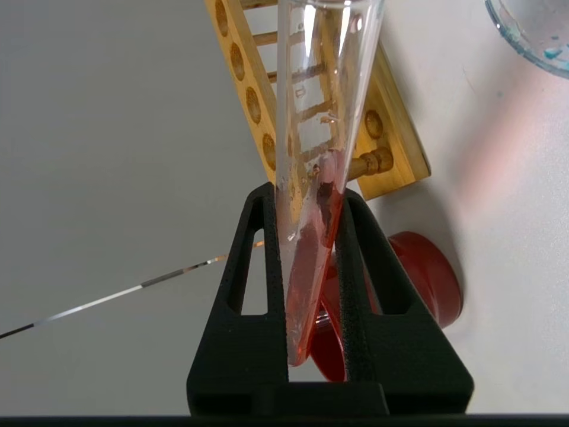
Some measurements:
- camera range to the dish seen at (513, 36): 12.3 centimetres
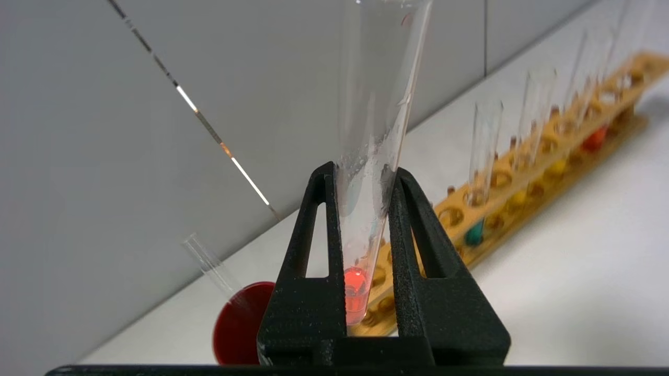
- camera range to pixel (550, 72): 49.7 centimetres
